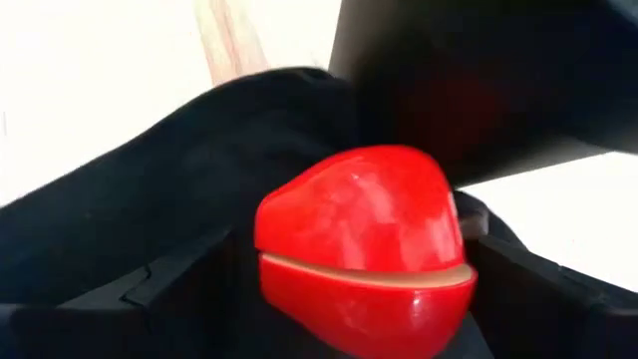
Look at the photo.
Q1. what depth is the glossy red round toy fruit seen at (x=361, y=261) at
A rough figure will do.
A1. About 8 cm from the camera.

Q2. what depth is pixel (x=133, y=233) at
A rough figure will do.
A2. About 10 cm from the camera.

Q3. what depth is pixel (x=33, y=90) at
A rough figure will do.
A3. About 12 cm from the camera.

